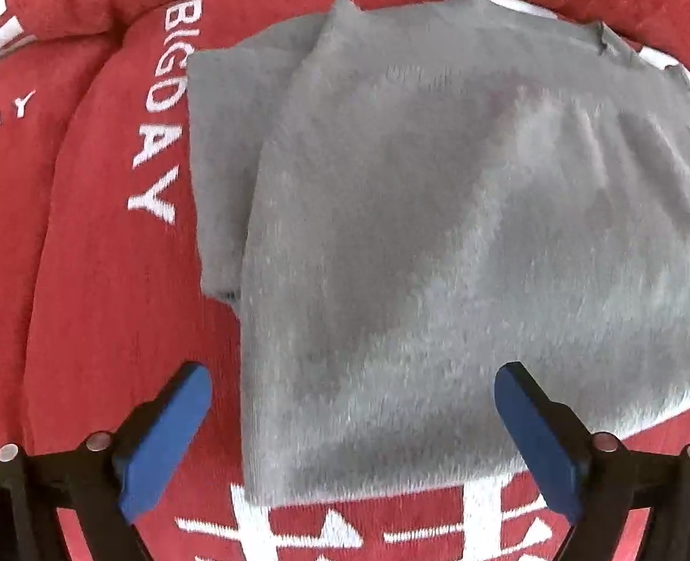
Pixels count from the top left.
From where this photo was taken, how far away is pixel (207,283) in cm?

About 14.5 cm.

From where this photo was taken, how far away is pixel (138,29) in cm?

About 22.5 cm.

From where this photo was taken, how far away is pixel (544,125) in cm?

About 16.6 cm.

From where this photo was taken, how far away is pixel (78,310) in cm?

About 17.4 cm.

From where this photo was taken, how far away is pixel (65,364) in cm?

About 16.8 cm.

